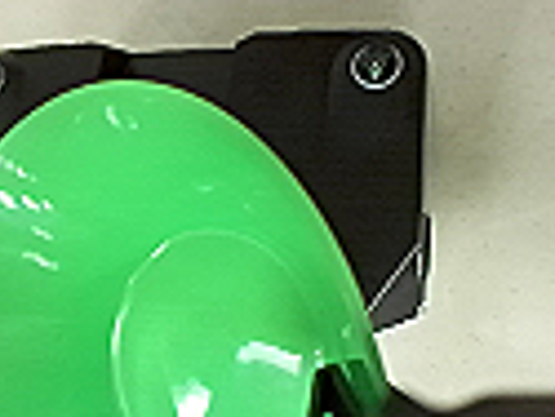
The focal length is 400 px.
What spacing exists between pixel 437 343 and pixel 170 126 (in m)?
0.633

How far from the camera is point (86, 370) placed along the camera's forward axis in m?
0.183

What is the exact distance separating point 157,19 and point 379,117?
0.639m

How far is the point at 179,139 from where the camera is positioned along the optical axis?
0.154 m

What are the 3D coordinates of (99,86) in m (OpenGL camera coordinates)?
(-0.069, 0.047, -0.156)

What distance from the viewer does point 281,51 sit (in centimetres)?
47.0

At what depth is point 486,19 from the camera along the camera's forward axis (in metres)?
0.692

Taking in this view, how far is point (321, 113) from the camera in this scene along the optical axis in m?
0.442

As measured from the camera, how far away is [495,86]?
0.674 meters

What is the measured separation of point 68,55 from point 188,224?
1.668ft

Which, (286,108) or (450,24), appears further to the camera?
(450,24)

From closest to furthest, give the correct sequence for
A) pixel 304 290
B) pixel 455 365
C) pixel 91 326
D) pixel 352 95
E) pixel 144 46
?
pixel 304 290, pixel 91 326, pixel 352 95, pixel 455 365, pixel 144 46

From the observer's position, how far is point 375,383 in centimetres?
10.7

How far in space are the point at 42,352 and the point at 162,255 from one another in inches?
2.67

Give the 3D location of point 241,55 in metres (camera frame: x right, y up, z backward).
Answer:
(-0.042, 0.184, -0.482)

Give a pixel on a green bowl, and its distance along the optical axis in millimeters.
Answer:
[139,268], 186 millimeters

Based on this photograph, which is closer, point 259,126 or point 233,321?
point 233,321

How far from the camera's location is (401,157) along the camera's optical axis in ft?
1.354
